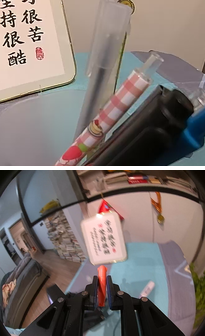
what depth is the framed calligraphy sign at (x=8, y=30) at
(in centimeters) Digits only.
26
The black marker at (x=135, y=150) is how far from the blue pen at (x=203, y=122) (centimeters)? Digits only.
2
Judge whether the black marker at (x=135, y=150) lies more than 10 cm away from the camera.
No
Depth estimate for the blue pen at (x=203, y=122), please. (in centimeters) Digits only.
4
